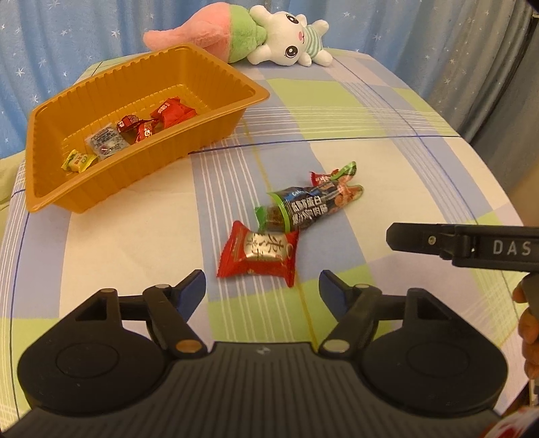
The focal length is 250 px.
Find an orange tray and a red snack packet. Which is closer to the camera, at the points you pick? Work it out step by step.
Orange tray: at (206, 84), depth ≈ 32.0 cm
Red snack packet: at (248, 253), depth ≈ 19.1 cm
Depths: 19.1 < 32.0
Closer: red snack packet
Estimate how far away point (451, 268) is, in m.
0.23
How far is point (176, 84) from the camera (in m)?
0.36
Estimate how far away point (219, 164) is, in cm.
28.2
